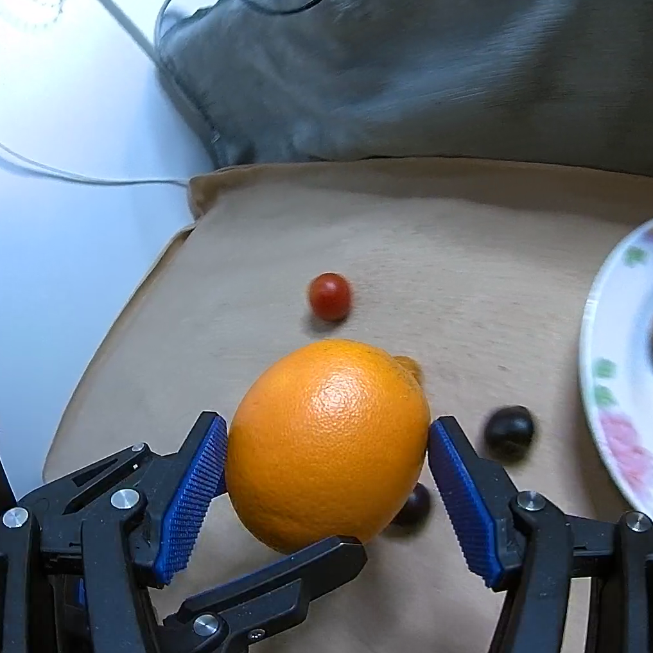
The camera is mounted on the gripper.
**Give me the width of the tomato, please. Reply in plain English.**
Approximately 0.029 m.

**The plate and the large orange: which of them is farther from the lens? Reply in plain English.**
The plate, I'd say.

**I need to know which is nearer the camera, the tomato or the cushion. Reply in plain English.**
The cushion is closer.

